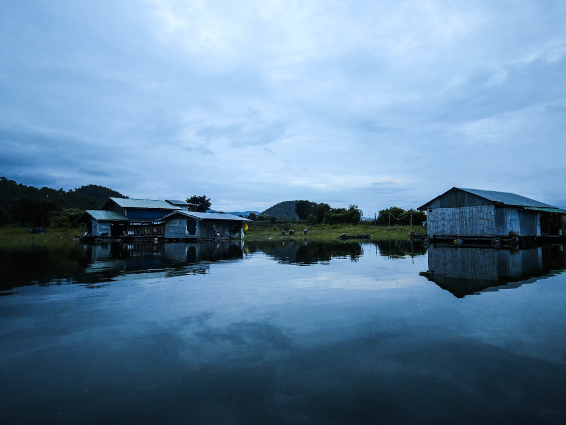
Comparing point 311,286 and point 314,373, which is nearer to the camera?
point 314,373

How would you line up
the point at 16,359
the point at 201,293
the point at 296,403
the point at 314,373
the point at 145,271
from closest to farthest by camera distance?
1. the point at 296,403
2. the point at 314,373
3. the point at 16,359
4. the point at 201,293
5. the point at 145,271

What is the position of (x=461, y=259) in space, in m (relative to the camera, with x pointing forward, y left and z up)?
(18.65, -10.55, -2.81)

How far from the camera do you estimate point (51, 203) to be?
75.6 meters

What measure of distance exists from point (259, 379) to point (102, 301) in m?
7.13

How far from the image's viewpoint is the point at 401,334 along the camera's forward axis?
20.9 feet

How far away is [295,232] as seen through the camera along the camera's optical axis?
65691 millimetres

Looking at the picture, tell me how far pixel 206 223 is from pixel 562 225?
150 feet

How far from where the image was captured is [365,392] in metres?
4.25

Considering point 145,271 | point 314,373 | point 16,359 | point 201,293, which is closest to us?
point 314,373

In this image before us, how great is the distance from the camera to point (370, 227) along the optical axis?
65.7 meters

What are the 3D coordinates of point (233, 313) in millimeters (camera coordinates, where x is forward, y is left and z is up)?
(8282, 1243, -2556)

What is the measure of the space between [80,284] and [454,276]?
48.7 feet

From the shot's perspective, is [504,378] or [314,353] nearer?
[504,378]

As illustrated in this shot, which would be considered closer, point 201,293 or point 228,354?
point 228,354

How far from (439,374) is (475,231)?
34510 mm

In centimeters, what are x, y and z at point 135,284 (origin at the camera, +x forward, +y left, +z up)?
(1270, 565, -276)

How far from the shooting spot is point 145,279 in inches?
544

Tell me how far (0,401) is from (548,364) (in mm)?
7842

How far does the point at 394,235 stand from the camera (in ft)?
168

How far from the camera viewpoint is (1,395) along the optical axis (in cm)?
453

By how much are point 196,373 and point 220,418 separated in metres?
1.26

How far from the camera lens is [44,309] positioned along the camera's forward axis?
9.00 meters
